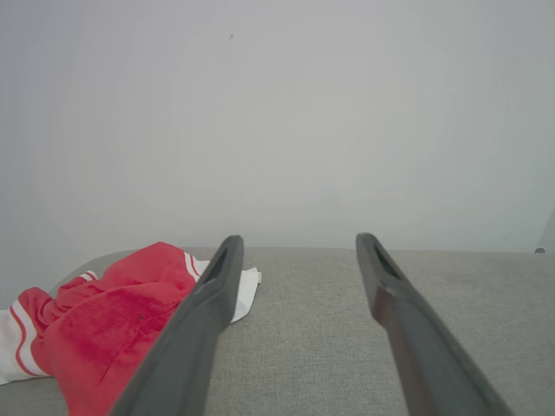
Are the camera and the surface at x=32, y=45 separated by more than 90cm?
[1] No
[2] Yes
-> [1] No
distance the surface at x=543, y=370 and the surface at x=32, y=45
[1] 85.2cm
[2] 137.6cm
-> [1] 85.2cm
What depth does the camera see the surface at x=496, y=285 at?
[1] 61.2cm
[2] 22.7cm
[3] 37.2cm
-> [3] 37.2cm
Estimate how far from the lens the surface at x=543, y=370 is.
[1] 146.3cm
[2] 45.1cm
[3] 25.1cm
[4] 81.3cm
-> [3] 25.1cm
